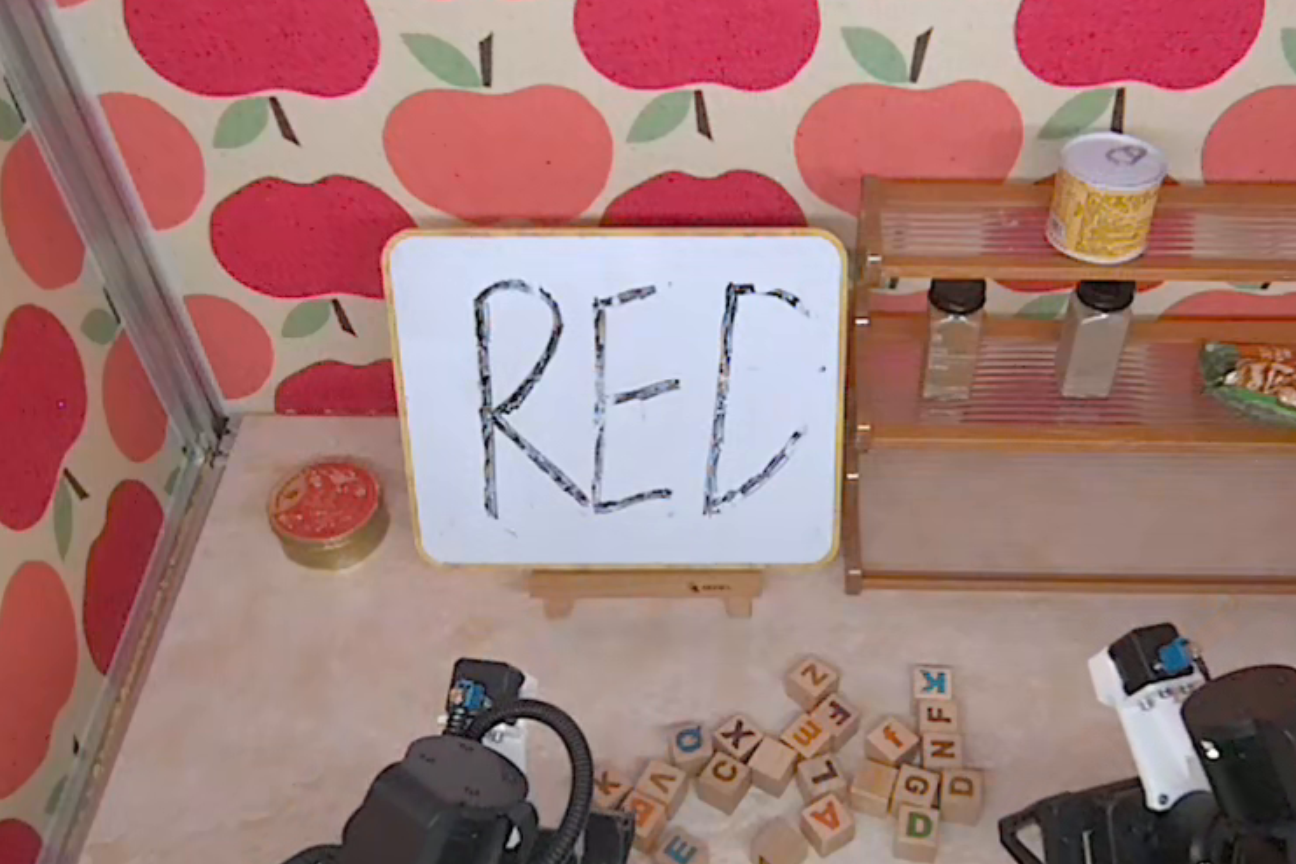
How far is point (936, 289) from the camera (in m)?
0.972
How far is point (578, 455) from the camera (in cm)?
101.0
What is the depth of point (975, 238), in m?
1.128
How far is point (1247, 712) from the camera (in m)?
0.567
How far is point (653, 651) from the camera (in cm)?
106.2
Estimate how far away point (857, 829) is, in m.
0.954
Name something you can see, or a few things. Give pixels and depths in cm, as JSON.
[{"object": "yellow white-lidded can", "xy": [1095, 221], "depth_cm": 90.3}, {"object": "plain wooden block", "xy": [782, 845], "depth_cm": 94.4}, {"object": "wooden two-tier shelf", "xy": [1267, 397], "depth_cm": 97.2}, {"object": "yellow framed whiteboard", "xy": [579, 397], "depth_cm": 99.3}]
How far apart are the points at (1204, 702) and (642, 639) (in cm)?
56.0
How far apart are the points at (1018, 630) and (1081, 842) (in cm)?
42.4
